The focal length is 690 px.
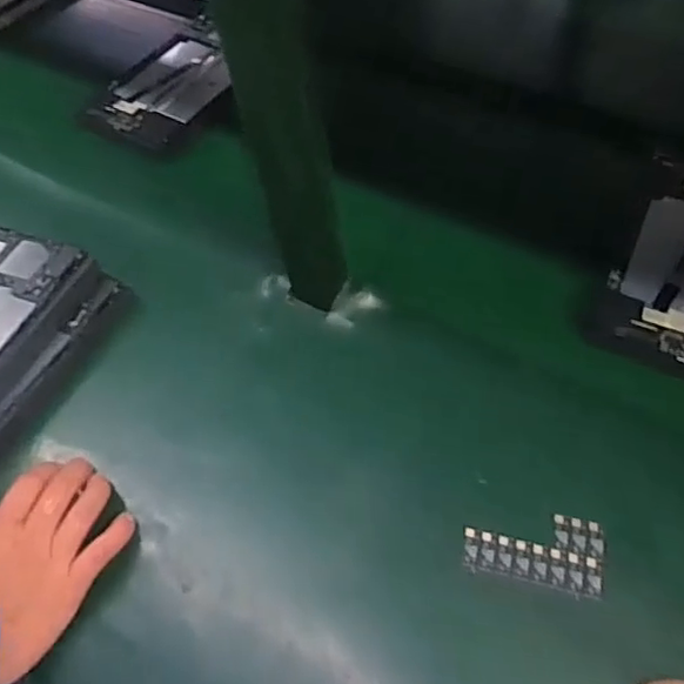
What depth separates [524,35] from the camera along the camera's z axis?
1037 millimetres

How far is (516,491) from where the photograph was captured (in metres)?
0.527

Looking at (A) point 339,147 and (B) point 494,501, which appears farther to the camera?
(A) point 339,147

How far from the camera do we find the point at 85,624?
51.4 centimetres

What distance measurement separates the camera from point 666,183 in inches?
25.42

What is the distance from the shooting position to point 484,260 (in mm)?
682

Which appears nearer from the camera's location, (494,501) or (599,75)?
(494,501)

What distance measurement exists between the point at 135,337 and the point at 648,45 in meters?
0.750

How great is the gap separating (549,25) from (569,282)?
1.952ft

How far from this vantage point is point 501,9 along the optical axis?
3.502 ft

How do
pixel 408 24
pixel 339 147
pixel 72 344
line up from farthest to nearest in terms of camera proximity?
pixel 339 147
pixel 408 24
pixel 72 344

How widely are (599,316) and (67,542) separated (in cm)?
44.6

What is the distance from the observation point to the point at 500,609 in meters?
0.493

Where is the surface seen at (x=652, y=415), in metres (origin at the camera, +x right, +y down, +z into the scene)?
(0.240, 0.054, 0.534)

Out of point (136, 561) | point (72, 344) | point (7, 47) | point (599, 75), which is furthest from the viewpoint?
point (7, 47)

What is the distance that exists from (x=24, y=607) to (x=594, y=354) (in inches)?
18.04

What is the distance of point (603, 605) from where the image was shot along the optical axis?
475 mm

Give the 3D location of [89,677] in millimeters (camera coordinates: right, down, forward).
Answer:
(-164, 217, 499)

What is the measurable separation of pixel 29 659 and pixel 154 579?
87mm

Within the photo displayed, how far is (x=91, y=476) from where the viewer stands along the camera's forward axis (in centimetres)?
55.8

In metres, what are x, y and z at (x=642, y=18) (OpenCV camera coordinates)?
(0.411, -0.441, 0.873)

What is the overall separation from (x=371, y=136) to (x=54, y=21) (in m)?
0.576

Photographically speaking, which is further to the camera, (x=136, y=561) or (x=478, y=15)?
(x=478, y=15)
